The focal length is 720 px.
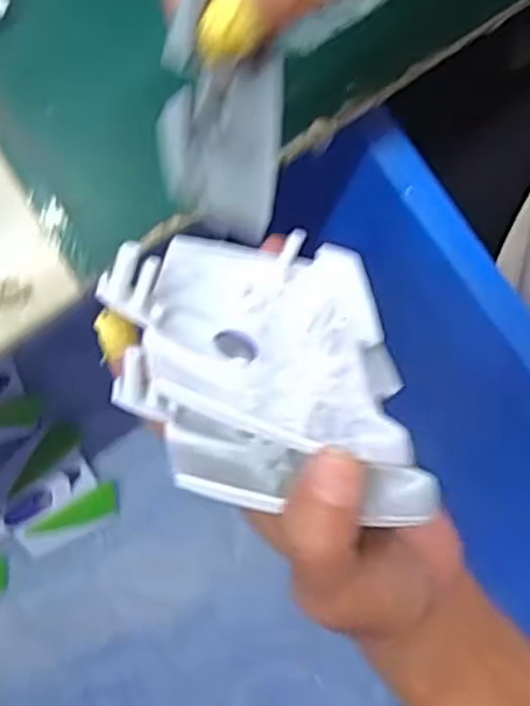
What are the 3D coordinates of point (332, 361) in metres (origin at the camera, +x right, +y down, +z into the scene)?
(0.023, 0.000, 0.286)

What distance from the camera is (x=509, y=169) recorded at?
530 mm

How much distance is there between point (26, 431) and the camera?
0.649 metres

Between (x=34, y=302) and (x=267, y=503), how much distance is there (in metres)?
0.122

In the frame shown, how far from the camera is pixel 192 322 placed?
0.274m

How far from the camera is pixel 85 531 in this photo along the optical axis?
26.03 inches

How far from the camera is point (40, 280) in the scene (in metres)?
0.295

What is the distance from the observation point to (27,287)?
11.58 inches

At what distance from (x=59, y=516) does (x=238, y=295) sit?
0.421 meters

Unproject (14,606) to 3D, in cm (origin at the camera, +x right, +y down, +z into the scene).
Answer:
(-21.3, 20.4, 64.8)

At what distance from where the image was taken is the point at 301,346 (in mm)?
287

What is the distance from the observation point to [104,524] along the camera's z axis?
0.665 meters

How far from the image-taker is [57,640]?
0.663 metres

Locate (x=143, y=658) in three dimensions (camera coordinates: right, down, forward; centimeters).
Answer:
(-10.9, 24.6, 68.6)
